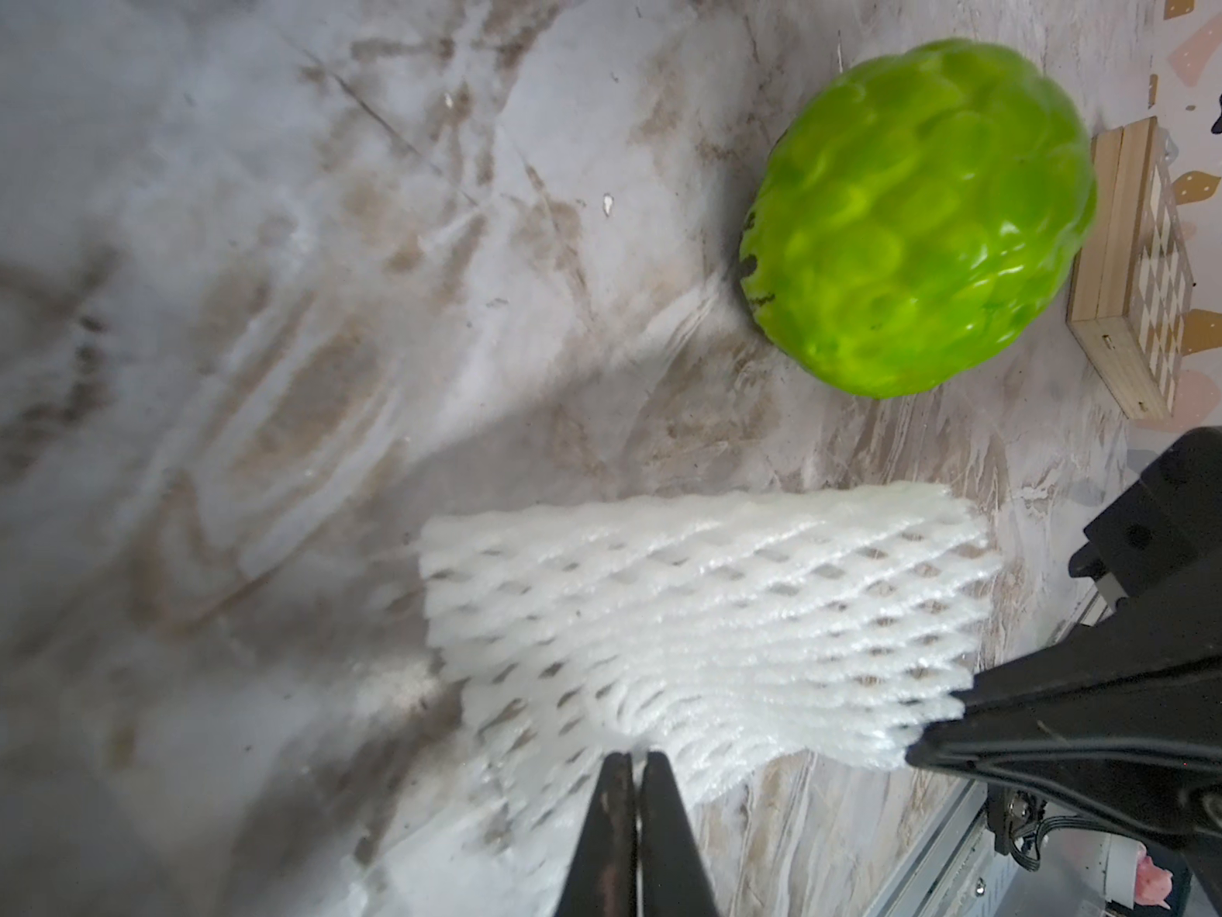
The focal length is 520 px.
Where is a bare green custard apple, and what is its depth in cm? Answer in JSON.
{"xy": [918, 217], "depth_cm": 10.3}
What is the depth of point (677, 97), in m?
0.128
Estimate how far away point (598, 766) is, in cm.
10.7
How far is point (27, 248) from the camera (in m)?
0.066
